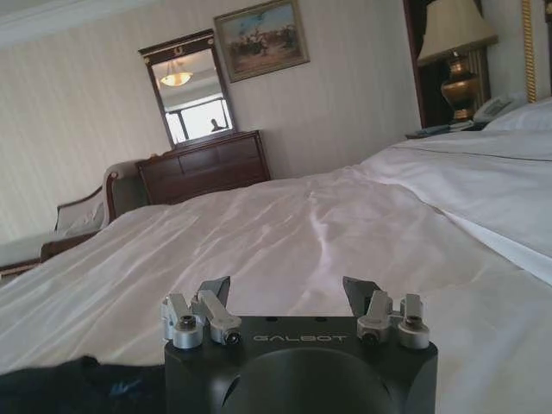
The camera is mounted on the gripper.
Query: Estimate depth: the framed painting near (260,40).
Result: Approx. 3.16 m
Query: Quick one: depth of the bed near (345,234)?
Result: Approx. 0.63 m
Query: Please tell me whether pixel (22,100) or the black T-shirt near (78,386) is farther from the camera.
Result: Pixel (22,100)
Query: Say which is nearer to the lens: the lit lamp near (454,52) or the dark wooden dresser near (203,166).
Result: The lit lamp
Query: From this vantage point, how far off is pixel (111,213)?
Result: Approx. 2.84 m
Query: I'd like the distance from the camera to pixel (110,385).
Result: Approx. 0.36 m
Query: What depth would a depth sensor at the camera report for pixel (66,79)?
Result: Approx. 3.29 m
